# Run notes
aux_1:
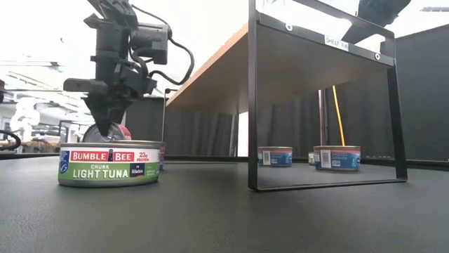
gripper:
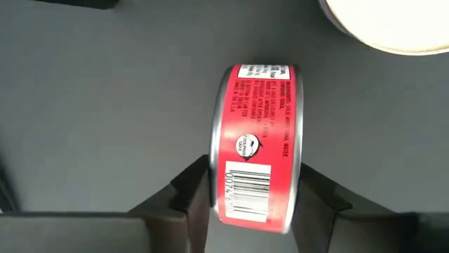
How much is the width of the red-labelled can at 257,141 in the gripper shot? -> ~33 mm
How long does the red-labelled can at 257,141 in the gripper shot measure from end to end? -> ~68 mm
